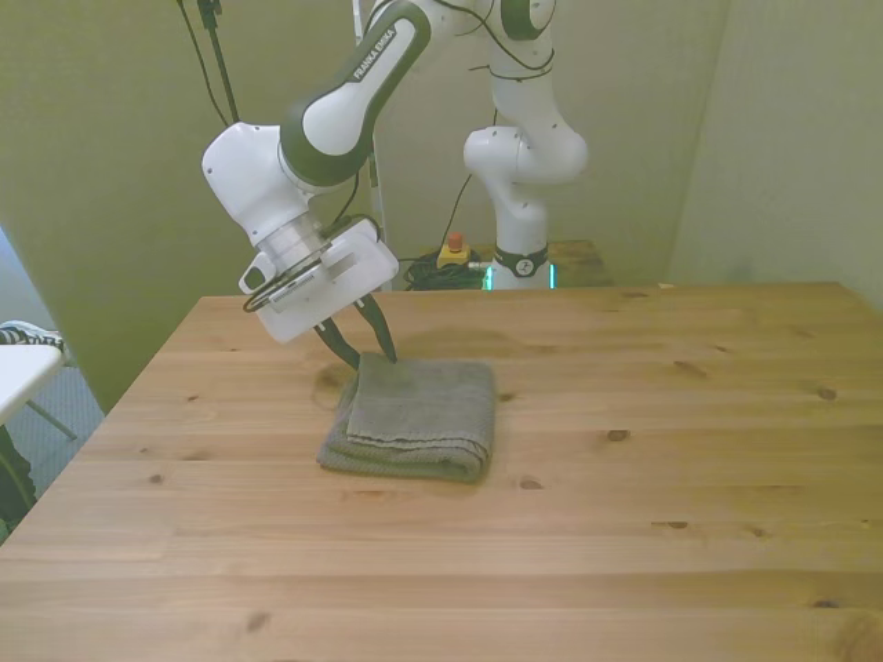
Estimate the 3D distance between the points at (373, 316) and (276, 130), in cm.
25.9
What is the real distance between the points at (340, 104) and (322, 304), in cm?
24.5
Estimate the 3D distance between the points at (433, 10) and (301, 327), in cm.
44.0
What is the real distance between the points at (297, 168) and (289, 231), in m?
0.084
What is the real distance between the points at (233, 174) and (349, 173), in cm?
14.0
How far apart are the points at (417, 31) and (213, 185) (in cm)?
30.4
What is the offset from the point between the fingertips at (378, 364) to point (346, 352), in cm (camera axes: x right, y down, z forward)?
-4.2, -1.8, -1.1
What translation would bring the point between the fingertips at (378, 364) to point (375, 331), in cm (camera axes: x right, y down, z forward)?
0.0, -4.6, -3.1
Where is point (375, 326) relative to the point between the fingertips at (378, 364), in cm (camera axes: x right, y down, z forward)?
0.0, -5.3, -3.4
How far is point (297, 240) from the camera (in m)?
0.659
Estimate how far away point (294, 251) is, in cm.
66.0
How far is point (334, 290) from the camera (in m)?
0.698
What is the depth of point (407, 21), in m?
0.644
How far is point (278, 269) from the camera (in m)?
0.672
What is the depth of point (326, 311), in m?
0.710
